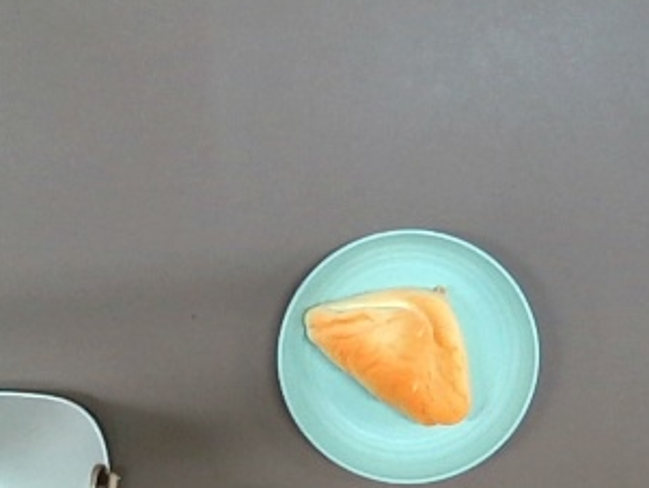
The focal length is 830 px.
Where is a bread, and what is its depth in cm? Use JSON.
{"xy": [395, 337], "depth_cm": 60.9}
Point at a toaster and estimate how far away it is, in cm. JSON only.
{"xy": [11, 478], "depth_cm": 52.5}
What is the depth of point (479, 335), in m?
0.647
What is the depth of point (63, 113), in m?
0.626
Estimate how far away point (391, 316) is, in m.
0.613
